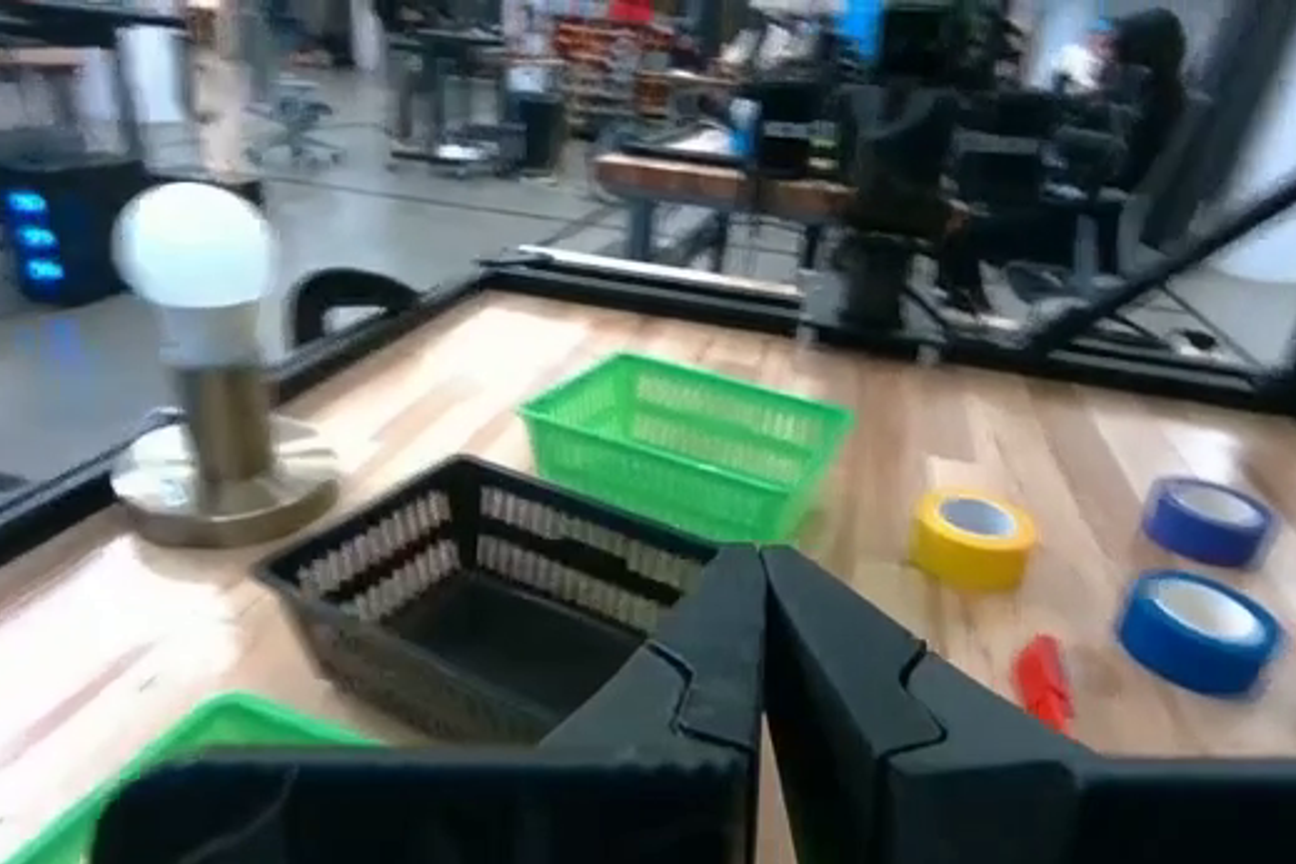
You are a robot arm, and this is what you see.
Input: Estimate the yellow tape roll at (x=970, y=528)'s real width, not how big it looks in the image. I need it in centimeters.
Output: 5.6 centimeters
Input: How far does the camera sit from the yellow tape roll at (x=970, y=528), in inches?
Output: 17.3 inches
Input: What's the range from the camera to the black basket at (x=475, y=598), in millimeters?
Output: 367 millimeters
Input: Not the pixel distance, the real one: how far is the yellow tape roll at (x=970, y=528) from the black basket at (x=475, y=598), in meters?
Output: 0.261 meters
